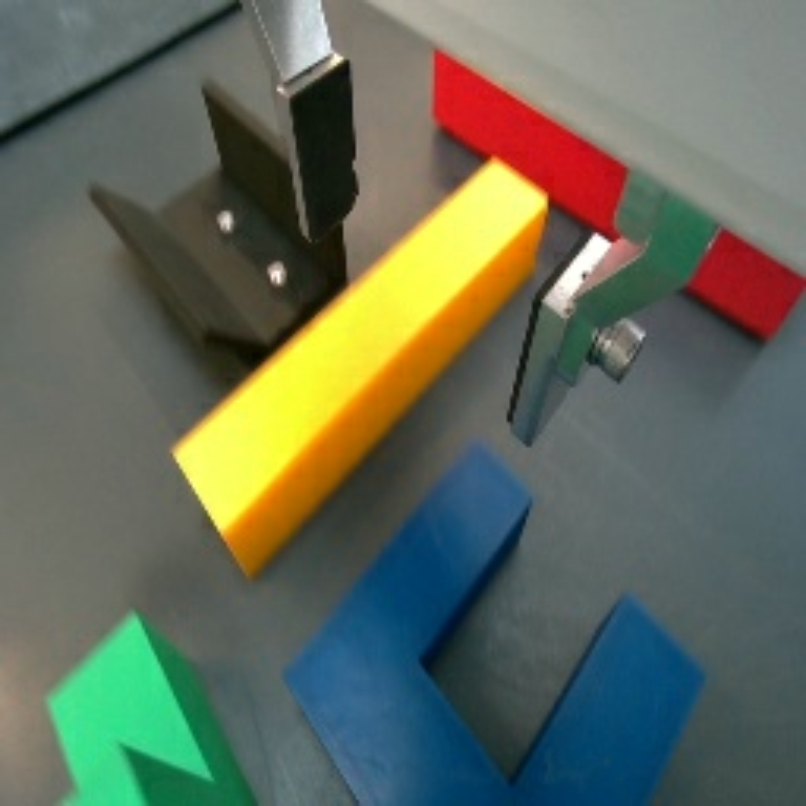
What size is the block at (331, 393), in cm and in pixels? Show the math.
Actual size ~ 19.7 cm
Endpoints: (210, 515), (535, 190)
Size in the image = sqrt((535 - 210)**2 + (515 - 190)**2) = 460 px
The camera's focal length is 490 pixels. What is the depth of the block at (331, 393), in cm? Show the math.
Distance = focal length * actual size / size in the image = 490 * 19.7 / 460 = 21.0 cm
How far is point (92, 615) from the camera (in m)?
0.205
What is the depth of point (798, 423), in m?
0.233
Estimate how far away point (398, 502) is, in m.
0.223
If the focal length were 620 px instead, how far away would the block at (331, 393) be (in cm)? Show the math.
Distance = focal length * actual size / size in the image = 620 * 19.7 / 460 = 26.6 cm
